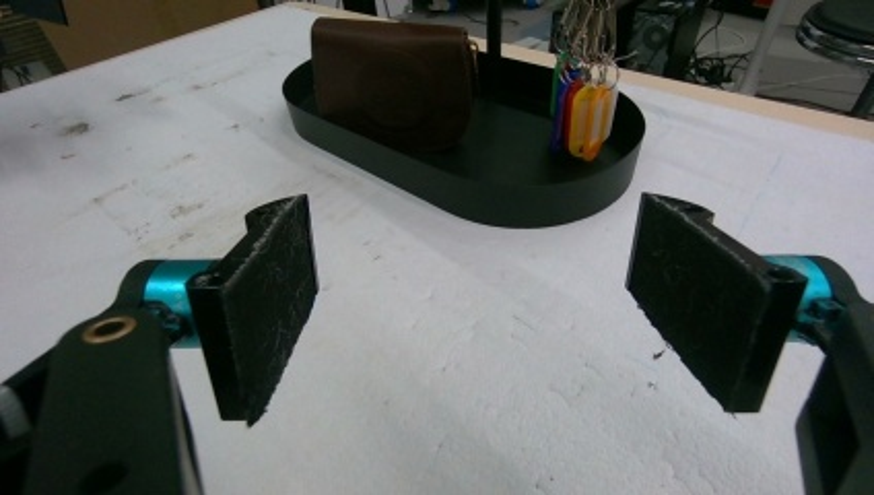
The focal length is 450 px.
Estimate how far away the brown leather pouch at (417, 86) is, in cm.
31.3
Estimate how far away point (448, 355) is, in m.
0.20
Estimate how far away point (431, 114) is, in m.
0.30
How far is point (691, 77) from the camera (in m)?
1.74
